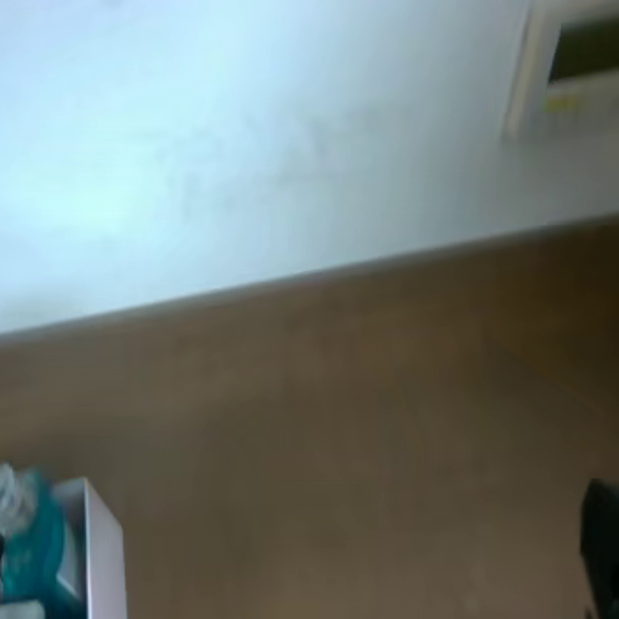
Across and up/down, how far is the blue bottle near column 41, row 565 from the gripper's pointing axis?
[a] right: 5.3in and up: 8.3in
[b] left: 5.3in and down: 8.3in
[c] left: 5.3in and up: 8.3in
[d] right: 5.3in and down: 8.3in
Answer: b
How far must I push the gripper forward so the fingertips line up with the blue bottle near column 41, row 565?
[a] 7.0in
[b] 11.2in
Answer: a
